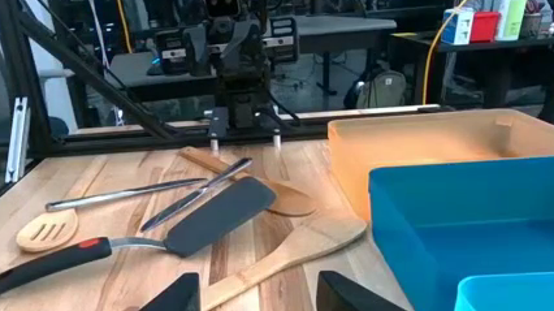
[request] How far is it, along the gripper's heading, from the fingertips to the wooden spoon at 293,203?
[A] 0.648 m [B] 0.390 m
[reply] B
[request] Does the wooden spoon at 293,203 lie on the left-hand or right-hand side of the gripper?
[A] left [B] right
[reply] B
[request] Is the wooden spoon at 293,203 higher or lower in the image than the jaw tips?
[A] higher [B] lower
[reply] A
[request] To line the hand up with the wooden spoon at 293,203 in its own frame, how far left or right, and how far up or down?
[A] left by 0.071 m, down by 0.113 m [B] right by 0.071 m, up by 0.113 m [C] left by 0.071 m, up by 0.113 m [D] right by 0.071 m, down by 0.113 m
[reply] D
